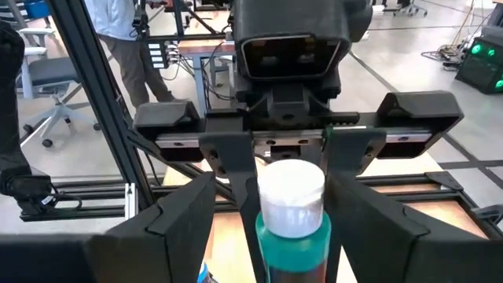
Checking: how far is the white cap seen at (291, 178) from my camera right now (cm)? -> 10.4 cm.
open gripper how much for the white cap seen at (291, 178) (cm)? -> 2.4 cm.
